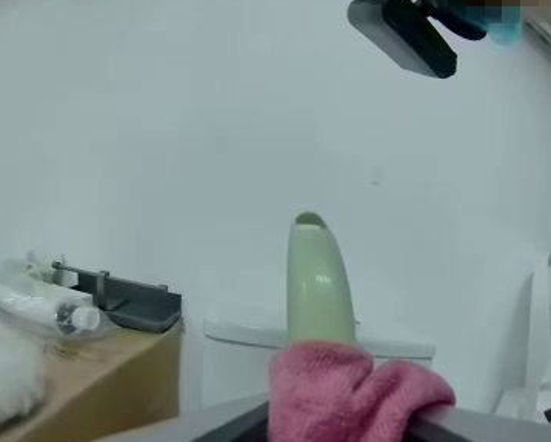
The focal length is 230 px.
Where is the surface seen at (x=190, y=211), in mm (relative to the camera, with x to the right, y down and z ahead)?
(-190, -24, 523)

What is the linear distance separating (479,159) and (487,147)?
0.250ft

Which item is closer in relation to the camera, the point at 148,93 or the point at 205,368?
the point at 205,368

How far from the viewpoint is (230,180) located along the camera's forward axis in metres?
0.54

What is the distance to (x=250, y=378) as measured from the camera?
0.26m

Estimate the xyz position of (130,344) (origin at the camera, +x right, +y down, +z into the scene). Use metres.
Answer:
(-0.235, 0.177, 0.307)

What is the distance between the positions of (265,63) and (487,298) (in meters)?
0.94

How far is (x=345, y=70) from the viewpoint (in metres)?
0.61

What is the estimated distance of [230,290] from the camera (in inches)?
19.35

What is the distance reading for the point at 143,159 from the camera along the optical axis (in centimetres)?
54.9

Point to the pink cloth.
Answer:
(339,398)

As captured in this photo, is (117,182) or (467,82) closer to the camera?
(117,182)

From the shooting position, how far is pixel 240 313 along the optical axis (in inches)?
13.03

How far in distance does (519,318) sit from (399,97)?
85.4cm

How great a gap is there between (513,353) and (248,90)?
47.45 inches

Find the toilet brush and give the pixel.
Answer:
(314, 274)

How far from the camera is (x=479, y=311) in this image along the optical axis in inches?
19.61

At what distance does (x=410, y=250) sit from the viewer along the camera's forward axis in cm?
51.9

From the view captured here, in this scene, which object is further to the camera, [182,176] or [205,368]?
[182,176]
